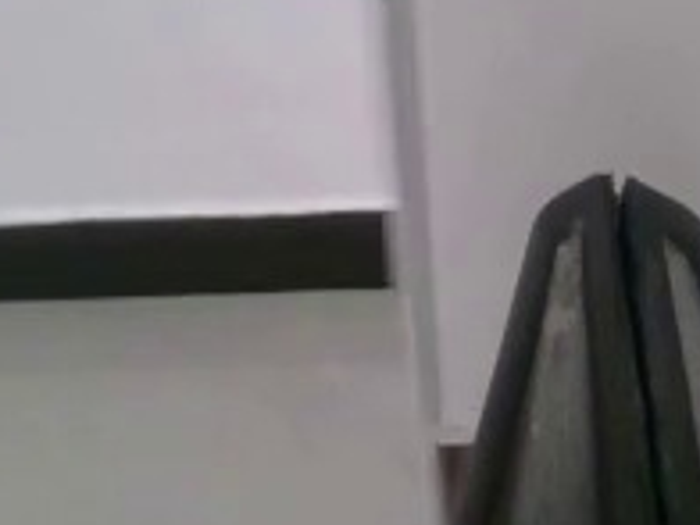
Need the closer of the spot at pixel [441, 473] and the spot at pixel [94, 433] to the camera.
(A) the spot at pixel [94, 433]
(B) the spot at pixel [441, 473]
(B)
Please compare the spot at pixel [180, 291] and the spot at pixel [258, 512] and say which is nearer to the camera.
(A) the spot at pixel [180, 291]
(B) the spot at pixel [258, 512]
(B)
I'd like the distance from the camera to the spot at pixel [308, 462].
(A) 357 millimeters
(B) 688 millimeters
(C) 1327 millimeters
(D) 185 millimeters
(B)
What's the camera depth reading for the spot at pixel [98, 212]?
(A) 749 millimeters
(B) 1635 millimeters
(A)
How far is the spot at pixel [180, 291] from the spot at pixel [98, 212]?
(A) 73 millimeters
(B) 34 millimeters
(A)
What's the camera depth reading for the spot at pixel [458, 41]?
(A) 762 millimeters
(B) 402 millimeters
(B)
